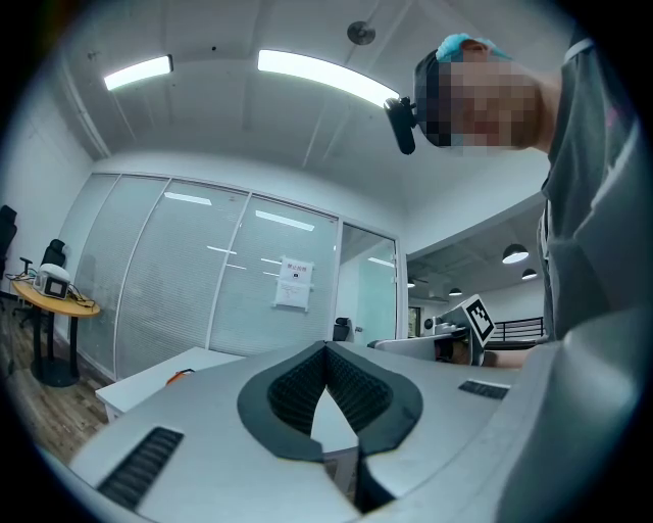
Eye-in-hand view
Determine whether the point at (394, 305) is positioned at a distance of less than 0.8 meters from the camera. no
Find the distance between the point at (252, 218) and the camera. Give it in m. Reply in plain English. The depth is 1.51 meters.
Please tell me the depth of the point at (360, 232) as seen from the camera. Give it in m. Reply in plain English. That's 2.01 meters.
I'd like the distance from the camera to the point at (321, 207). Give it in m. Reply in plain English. Somewhere near 1.83 meters.
